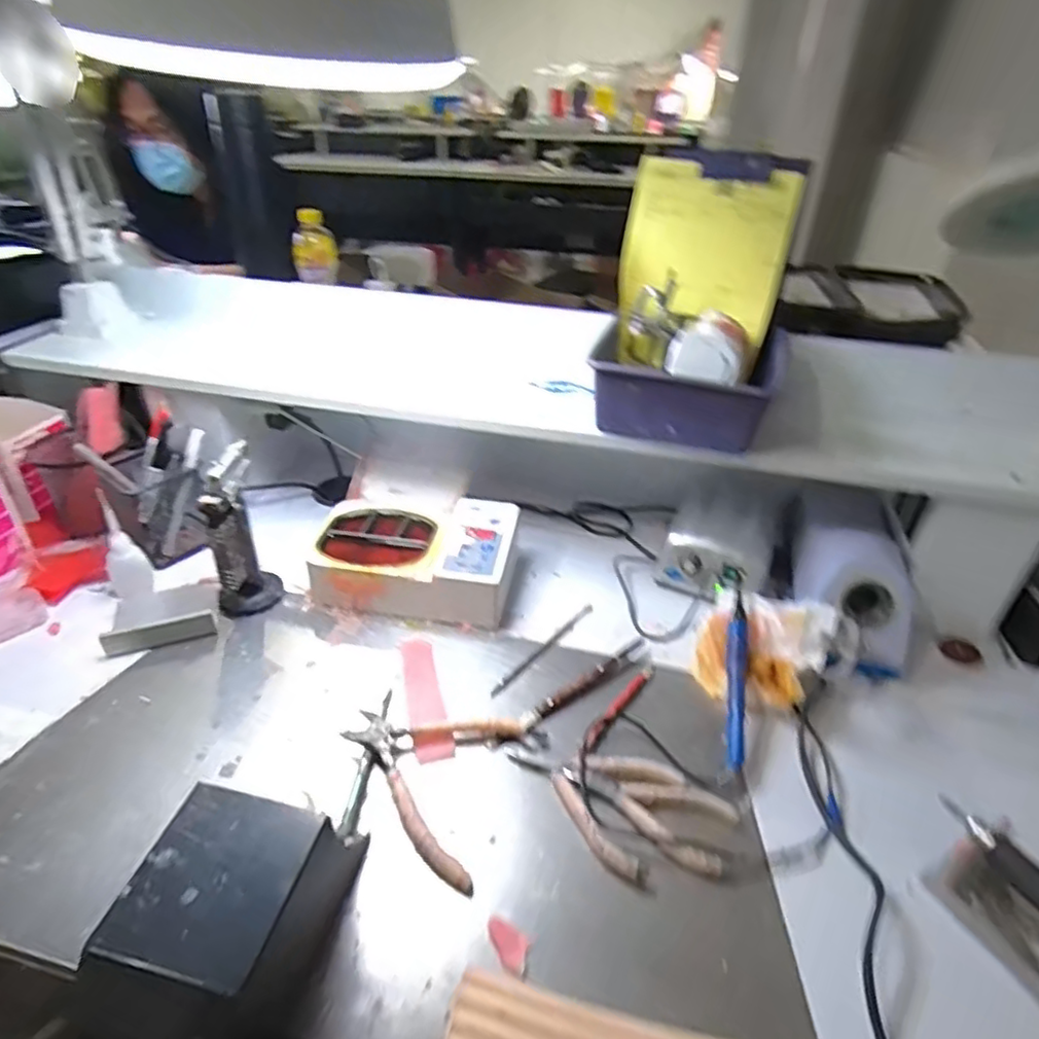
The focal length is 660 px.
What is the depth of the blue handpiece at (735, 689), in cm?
53.0
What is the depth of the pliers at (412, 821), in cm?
47.4
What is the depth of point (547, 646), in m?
0.60
